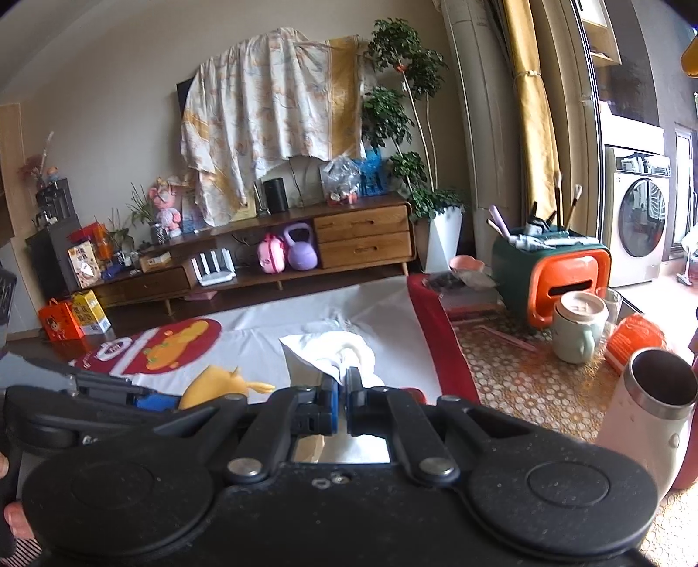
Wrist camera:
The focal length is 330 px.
Q: Depth of pixel (473,122) from the viewer? Use mm. Digits only.
A: 1401
Q: Assess if pixel (532,417) is at a larger distance from the camera than pixel (453,375). (Y/N)
A: N
Q: Please report the distance between the lens and pixel (420,133). Use mm. Digits only.
A: 1567
